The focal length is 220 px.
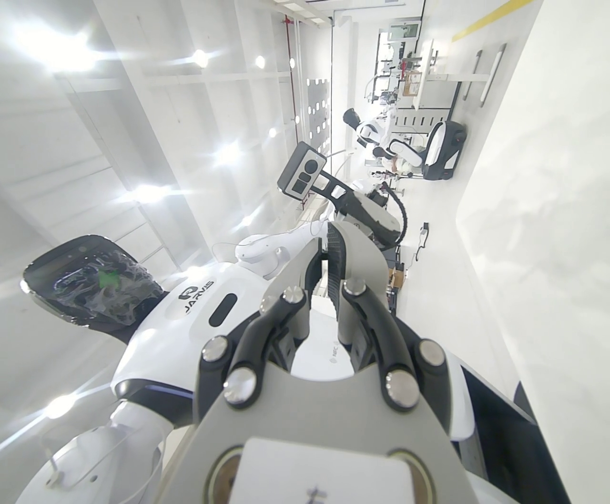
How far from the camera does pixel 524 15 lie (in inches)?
63.22

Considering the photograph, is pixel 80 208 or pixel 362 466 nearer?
pixel 362 466

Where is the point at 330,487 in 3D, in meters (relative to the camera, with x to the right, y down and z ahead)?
(0.001, 0.050, 0.042)

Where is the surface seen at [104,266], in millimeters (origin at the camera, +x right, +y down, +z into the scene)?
(-480, 66, 466)

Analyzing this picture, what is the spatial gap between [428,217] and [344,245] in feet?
12.621

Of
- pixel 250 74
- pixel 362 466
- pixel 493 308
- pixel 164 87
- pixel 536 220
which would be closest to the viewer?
pixel 362 466

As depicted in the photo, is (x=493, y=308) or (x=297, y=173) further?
(x=493, y=308)

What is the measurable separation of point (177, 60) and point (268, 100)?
7.198 ft

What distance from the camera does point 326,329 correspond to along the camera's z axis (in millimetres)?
431

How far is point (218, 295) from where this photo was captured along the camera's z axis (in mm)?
414

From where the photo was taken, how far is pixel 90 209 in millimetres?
3048

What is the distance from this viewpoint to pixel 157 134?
3543 mm

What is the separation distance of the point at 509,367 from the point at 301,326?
178.5 centimetres

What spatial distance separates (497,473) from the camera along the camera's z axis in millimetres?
477

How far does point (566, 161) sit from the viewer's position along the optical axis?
0.270 meters

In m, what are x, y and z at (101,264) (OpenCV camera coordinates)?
(-0.484, 0.062, 0.464)

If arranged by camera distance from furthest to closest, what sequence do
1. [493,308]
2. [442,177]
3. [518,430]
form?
[442,177]
[518,430]
[493,308]

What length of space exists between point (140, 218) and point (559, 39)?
4.776 metres

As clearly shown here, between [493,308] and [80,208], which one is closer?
[493,308]

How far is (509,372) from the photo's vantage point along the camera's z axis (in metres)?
1.258

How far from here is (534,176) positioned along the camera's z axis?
12.67 inches

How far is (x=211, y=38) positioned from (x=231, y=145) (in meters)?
1.845

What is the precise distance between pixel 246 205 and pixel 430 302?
4643mm
